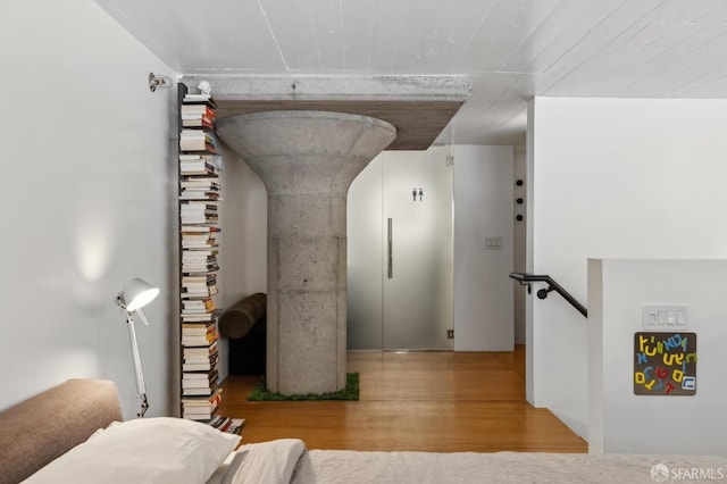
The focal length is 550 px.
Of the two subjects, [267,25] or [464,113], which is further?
[464,113]

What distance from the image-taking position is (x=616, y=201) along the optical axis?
447cm

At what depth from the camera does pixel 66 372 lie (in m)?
2.41

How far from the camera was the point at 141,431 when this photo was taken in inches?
66.7

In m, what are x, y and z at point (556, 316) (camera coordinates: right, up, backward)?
(1.56, -0.60, -4.43)

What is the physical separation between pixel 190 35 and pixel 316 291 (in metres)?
2.27

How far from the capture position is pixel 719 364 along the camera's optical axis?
9.20 feet

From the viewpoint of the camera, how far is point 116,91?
114 inches

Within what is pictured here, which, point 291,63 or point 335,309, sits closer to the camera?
point 291,63

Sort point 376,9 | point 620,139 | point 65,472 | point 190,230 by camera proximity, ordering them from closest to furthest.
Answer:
point 65,472
point 376,9
point 190,230
point 620,139

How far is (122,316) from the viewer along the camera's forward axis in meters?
2.99

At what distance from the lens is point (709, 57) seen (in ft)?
11.3

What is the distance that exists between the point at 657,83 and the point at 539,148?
934mm

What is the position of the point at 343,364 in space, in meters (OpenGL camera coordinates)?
(-0.17, -1.06, -4.75)

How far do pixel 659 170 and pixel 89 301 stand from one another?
14.0 feet

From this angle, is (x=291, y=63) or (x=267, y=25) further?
(x=291, y=63)

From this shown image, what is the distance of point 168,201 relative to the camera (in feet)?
12.1

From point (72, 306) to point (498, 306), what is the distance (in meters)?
5.13

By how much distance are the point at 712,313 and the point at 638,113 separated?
2.24 metres

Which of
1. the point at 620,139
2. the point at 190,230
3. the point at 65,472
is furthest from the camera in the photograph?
the point at 620,139

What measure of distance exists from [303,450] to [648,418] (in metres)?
1.89

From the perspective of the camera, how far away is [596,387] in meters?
2.88

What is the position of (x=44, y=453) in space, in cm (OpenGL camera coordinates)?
(-100, -67, -172)
